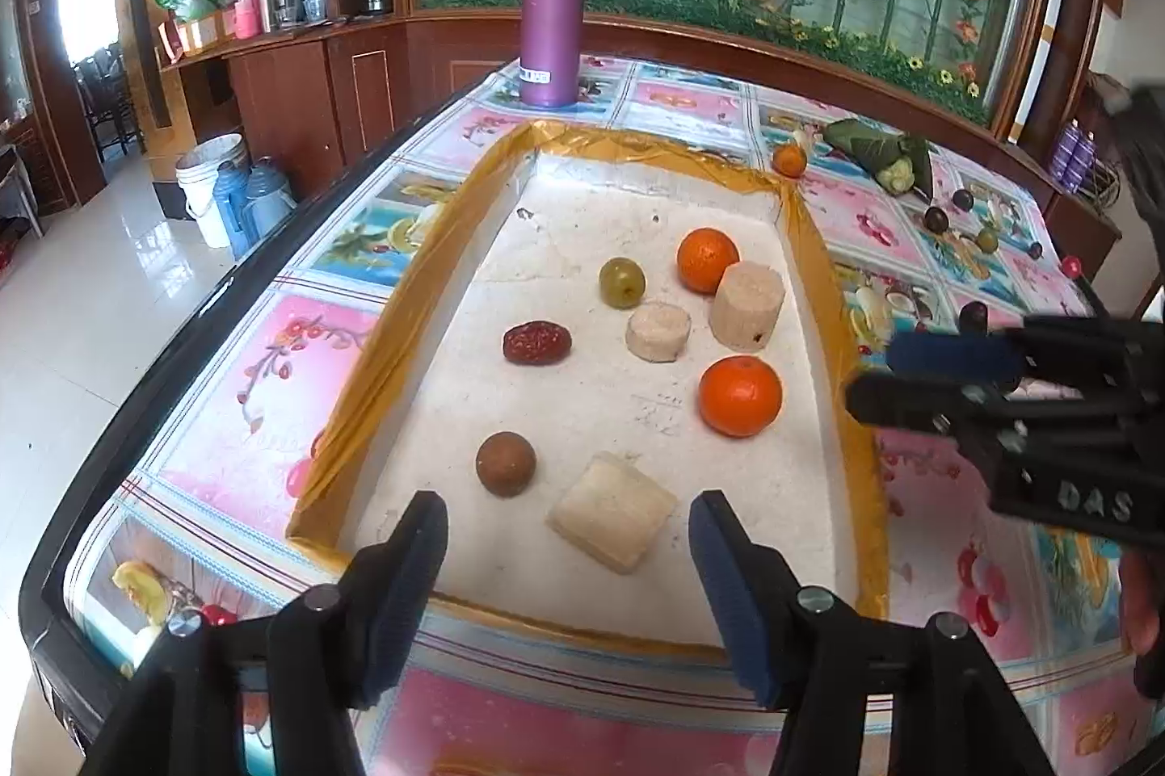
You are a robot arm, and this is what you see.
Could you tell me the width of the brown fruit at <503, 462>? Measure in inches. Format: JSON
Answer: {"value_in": 0.8}
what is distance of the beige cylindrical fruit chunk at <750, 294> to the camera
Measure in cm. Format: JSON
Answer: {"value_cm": 22.1}
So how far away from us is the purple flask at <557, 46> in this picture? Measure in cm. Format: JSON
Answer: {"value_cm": 41.3}
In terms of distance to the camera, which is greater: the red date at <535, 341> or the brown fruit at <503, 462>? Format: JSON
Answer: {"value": "red date"}
